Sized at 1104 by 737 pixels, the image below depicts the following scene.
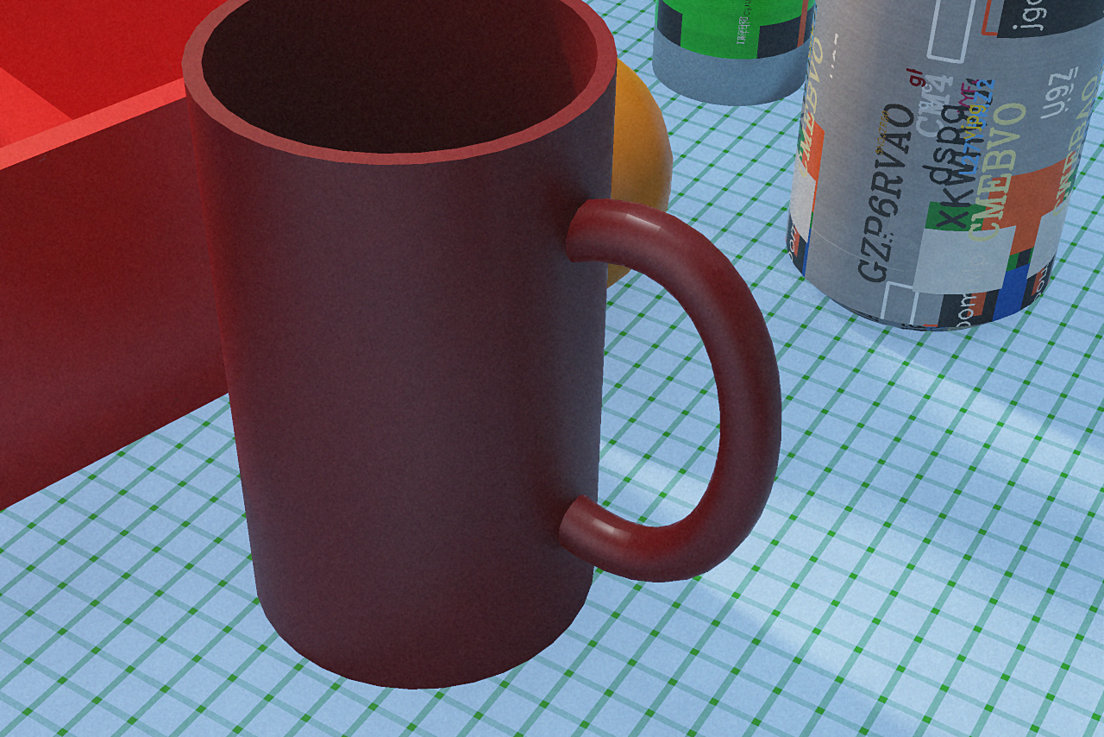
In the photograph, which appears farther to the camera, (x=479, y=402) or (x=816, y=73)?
(x=816, y=73)

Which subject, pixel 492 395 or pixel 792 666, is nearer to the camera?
pixel 492 395

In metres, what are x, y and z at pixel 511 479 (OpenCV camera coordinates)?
(-0.007, 0.019, 0.274)

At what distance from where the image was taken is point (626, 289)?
15.65 inches

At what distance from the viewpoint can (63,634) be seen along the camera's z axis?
0.309 m

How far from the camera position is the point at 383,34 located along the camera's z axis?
0.942 ft

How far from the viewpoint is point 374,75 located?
0.292 meters

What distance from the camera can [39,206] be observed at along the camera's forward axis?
0.306 meters

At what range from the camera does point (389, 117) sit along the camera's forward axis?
0.298 metres

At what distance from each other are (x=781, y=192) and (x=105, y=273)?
186mm

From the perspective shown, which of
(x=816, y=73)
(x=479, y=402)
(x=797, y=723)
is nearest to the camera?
(x=479, y=402)

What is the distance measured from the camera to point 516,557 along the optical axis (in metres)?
0.286

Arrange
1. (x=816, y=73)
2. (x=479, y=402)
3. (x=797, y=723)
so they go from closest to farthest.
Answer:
(x=479, y=402), (x=797, y=723), (x=816, y=73)

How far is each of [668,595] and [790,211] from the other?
0.118 metres

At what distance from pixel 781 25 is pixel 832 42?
103 millimetres

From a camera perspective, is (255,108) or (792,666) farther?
(792,666)

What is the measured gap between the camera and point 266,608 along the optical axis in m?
0.311

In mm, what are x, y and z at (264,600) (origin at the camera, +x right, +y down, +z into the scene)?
(-55, 44, 310)

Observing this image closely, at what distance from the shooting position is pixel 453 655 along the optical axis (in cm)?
29.5

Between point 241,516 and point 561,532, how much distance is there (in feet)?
0.257

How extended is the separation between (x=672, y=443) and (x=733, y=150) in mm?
123

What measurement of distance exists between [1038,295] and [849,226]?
52 millimetres

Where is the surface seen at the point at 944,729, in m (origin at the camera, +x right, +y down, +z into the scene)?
(0.071, 0.065, 0.295)
